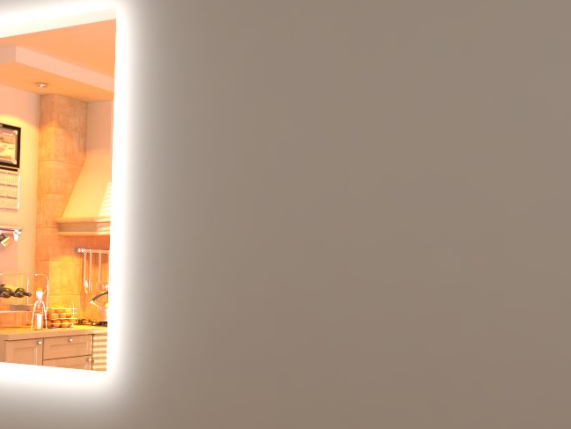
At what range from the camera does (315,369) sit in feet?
8.03

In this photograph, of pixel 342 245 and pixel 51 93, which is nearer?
pixel 342 245

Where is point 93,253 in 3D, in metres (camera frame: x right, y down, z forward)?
(-1.51, 0.31, 6.31)

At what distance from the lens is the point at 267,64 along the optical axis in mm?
2629

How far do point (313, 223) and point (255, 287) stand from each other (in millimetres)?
299

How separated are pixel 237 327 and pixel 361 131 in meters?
0.77

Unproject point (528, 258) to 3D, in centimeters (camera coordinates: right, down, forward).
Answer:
(68, 12, 214)

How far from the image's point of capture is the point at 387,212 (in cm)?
236

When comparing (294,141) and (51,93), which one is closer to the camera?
(294,141)

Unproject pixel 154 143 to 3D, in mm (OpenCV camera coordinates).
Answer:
(-465, -253, 2846)

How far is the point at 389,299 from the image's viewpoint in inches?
92.1

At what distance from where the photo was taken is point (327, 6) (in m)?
2.53

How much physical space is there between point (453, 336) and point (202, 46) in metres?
1.33

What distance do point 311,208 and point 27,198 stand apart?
3991 millimetres

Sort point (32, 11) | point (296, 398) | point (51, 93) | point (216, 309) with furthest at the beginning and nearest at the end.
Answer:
point (51, 93) > point (32, 11) > point (216, 309) > point (296, 398)

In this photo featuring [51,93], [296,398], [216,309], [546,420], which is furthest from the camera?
[51,93]

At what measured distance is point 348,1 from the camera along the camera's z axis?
8.17 feet

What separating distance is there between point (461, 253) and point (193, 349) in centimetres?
101

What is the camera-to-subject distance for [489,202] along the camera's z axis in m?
2.21

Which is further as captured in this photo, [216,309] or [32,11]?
[32,11]

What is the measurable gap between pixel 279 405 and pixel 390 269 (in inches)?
22.9

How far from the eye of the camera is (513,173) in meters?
2.18

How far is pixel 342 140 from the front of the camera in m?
2.46
